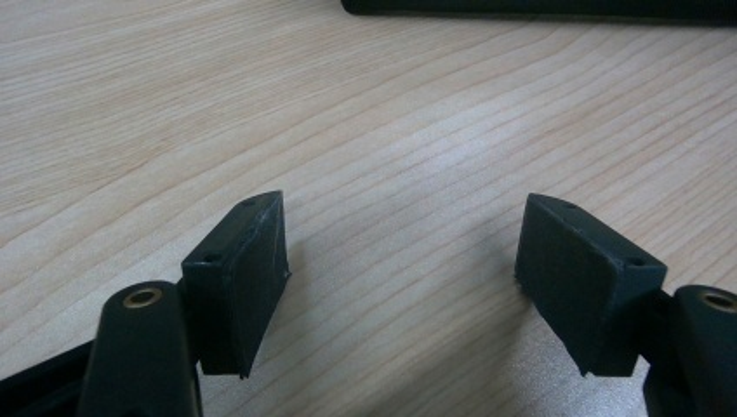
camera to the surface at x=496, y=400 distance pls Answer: Depth: 90 millimetres.
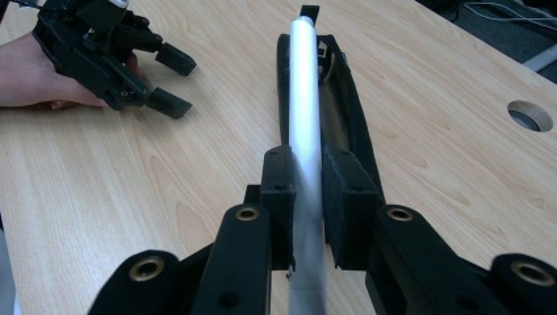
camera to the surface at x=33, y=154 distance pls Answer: Depth: 270 millimetres.
